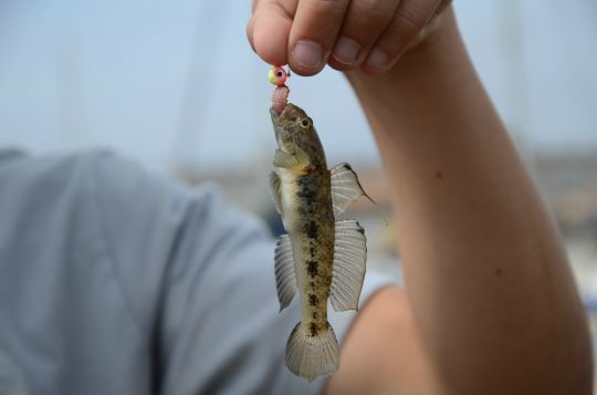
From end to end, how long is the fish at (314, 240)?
about 0.088 meters
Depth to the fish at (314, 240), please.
about 0.287 meters
